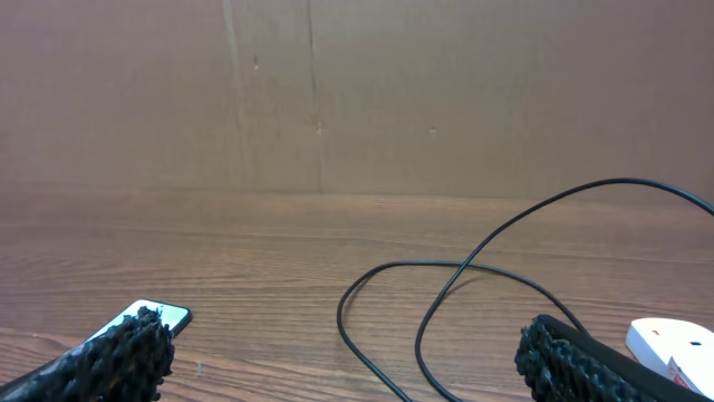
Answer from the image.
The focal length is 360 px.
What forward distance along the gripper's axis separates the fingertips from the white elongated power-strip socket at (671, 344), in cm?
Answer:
14 cm.
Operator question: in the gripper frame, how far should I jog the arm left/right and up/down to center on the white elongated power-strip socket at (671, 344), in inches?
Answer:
Right 10 in / down 6 in.
